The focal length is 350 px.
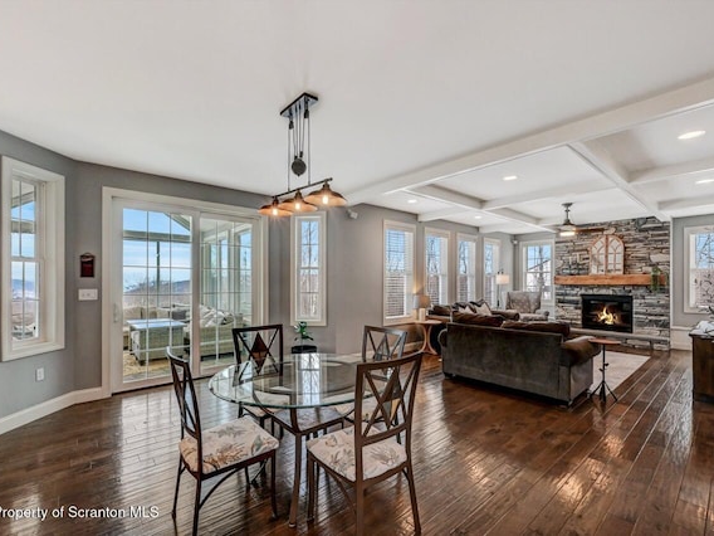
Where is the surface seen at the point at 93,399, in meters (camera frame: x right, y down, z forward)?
(-2.97, 1.48, 3.88)

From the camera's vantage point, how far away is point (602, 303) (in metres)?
8.24

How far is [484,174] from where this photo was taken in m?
4.69

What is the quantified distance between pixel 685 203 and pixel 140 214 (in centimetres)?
840

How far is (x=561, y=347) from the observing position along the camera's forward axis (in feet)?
12.6

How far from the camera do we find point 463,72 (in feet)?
7.57

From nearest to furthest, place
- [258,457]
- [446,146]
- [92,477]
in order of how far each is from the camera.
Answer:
[258,457] → [92,477] → [446,146]

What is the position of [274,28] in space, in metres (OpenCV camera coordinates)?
(-0.44, -1.27, 1.87)

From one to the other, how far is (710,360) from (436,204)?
3979 mm

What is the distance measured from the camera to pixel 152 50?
2.01 metres

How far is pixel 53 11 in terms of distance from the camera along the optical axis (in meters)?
1.71

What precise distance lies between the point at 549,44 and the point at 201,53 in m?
2.01

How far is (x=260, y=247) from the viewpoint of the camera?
210 inches

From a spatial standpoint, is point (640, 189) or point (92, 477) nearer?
point (92, 477)

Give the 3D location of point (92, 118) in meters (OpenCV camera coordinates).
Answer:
(-2.20, -1.24, 2.85)

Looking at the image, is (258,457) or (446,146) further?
(446,146)

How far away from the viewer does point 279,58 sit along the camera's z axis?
83.0 inches

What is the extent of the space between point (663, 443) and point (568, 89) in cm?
298

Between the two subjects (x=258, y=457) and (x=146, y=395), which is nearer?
(x=258, y=457)

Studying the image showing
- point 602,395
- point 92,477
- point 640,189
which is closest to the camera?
point 92,477

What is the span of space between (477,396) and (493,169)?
2.77 meters

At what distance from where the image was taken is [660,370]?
5.54 meters

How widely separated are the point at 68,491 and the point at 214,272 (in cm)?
300
